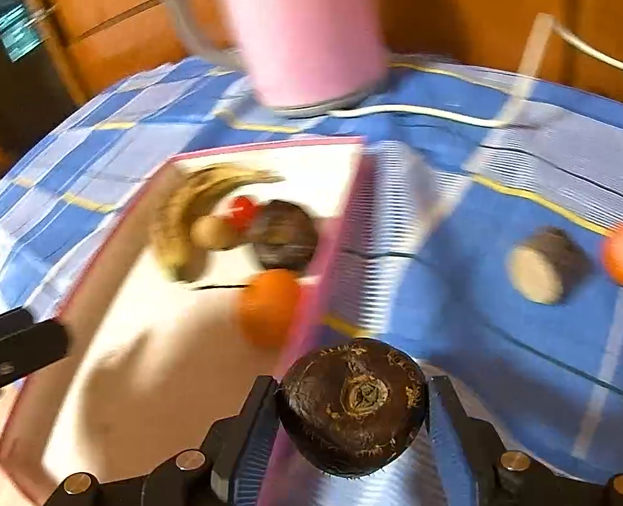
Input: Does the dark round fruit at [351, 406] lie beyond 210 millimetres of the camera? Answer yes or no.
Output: No.
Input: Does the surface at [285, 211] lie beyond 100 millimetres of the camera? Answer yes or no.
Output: Yes.
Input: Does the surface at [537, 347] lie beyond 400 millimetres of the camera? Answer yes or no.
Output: No.
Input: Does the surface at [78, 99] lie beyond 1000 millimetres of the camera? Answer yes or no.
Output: Yes.
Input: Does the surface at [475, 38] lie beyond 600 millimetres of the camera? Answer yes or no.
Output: No.
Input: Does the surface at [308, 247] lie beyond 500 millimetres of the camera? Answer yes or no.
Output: No.
